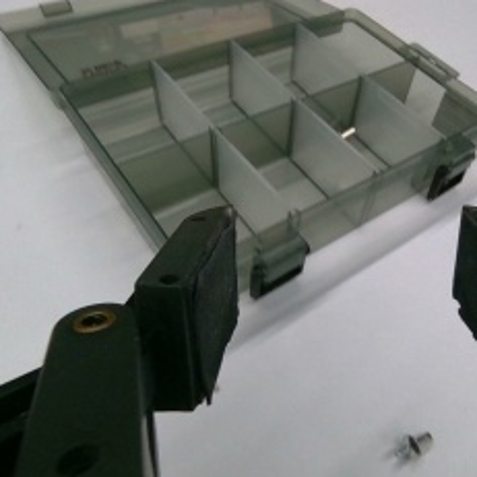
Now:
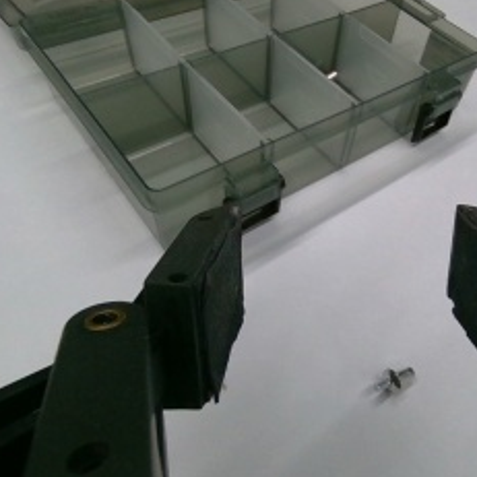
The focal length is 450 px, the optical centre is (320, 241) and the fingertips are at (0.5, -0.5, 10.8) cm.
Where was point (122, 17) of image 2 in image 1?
[153, 78]
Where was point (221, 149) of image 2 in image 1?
[246, 208]
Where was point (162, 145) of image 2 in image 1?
[188, 203]
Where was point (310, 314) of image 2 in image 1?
[330, 377]
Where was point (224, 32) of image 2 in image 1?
[247, 89]
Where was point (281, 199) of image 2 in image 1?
[304, 262]
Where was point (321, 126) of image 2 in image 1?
[347, 195]
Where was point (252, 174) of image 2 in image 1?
[281, 244]
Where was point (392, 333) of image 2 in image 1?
[408, 396]
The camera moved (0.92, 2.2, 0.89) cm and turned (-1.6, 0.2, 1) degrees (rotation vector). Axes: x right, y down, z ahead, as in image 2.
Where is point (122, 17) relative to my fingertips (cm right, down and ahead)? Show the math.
Same point in image 1: (153, 78)
Lens distortion: small
Without the rotation = (153, 78) rotated by (1.6, -0.2, -1) degrees = (146, 66)
Shift in y = 66 - 17 = 49 px
Pixels from centre = 66 - 241 = -175 px
Depth = (focal length * move down - pixels from centre * move ahead) / shift = (450 * 2.2 - (-175) * 0.89) / 49 = (990 - (-155.75)) / 49 = 1145.75 / 49 = 23.4 cm
Right of the camera = (x - centre x) * depth / focal length = (122 - 320) * 23.4 / 450 = -10.3 cm
Down from the camera = (y - centre y) * depth / focal length = (17 - 241) * 23.4 / 450 = -11.6 cm
From the fingertips = (right, down, depth) - fingertips = (-10.3, -11.6, 23.4) - (0.5, -0.5, 10.8) = (-10.8, -11.1, 12.6) cm
Would closing now pinch that exact spot? no
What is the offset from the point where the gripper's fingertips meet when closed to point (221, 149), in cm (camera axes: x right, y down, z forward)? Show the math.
Same point in image 1: (246, 208)
Lens distortion: small
Without the rotation = (246, 208) rotated by (1.6, -0.2, -1) degrees = (244, 197)
Shift in y = 197 - 149 = 48 px
Pixels from centre = 197 - 241 = -44 px
Depth = (focal length * move down - pixels from centre * move ahead) / shift = (450 * 2.2 - (-44) * 0.89) / 48 = (990 - (-39.16)) / 48 = 1029.16 / 48 = 21.4 cm
Right of the camera = (x - centre x) * depth / focal length = (221 - 320) * 21.4 / 450 = -4.7 cm
Down from the camera = (y - centre y) * depth / focal length = (149 - 241) * 21.4 / 450 = -4.4 cm
From the fingertips = (right, down, depth) - fingertips = (-4.7, -4.4, 21.4) - (0.5, -0.5, 10.8) = (-5.2, -3.9, 10.6) cm
Would closing now pinch that exact spot? no
